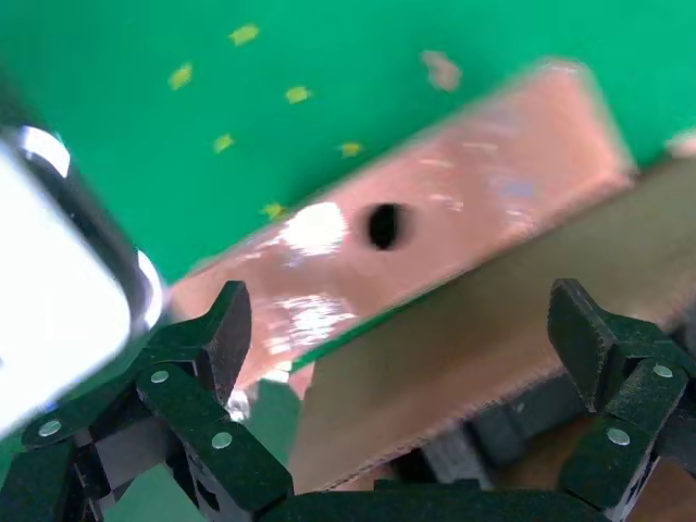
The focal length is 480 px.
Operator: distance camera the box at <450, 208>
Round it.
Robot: It's 7 inches away.
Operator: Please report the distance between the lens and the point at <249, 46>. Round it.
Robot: 15 inches or so.
